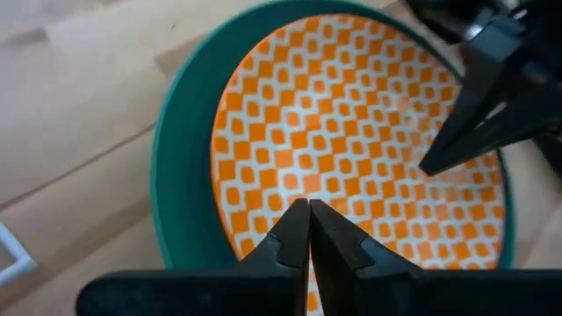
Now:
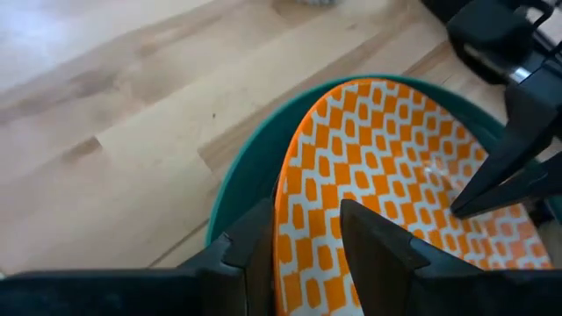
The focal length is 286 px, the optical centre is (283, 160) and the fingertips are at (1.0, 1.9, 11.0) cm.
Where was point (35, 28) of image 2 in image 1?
out of view
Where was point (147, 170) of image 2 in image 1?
[98, 69]
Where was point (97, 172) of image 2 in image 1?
[42, 64]
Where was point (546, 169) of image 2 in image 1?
[500, 122]
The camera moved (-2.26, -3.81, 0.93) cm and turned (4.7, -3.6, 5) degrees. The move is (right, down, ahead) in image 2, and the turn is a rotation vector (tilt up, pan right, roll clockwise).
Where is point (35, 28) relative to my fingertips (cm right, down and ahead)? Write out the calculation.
Same point in image 1: out of view, so can't triangulate
Depth by eye ≈ 18.7 cm
Right of the camera ≈ -16.5 cm
Down from the camera ≈ -8.8 cm
From the fingertips = (right, down, depth) - fingertips = (-16.5, -8.8, 18.7) - (1.0, 1.9, 11.0) = (-17.5, -10.7, 7.7) cm
Would the fingertips close on that exact spot? no
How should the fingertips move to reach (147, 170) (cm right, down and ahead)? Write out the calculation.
Same point in image 1: (98, 69)
Lens distortion: small
Without the rotation = (98, 69) rotated by (-4.7, 3.6, -5) degrees = (120, 112)
Shift in y = 112 - 170 = -58 px
Pixels from centre = 112 - 160 = -48 px
Depth = (focal length * move down - pixels from centre * move ahead) / shift = (286 * (-3.81) - (-48) * 0.93) / (-58) = (-1089.66 - (-44.64)) / (-58) = -1045.02 / (-58) = 18.0 cm
Right of the camera = (x - centre x) * depth / focal length = (147 - 283) * 18.0 / 286 = -8.6 cm
Down from the camera = (y - centre y) * depth / focal length = (170 - 160) * 18.0 / 286 = 0.6 cm
From the fingertips = (right, down, depth) - fingertips = (-8.6, 0.6, 18.0) - (1.0, 1.9, 11.0) = (-9.6, -1.3, 7.0) cm
Would the fingertips close on that exact spot? no
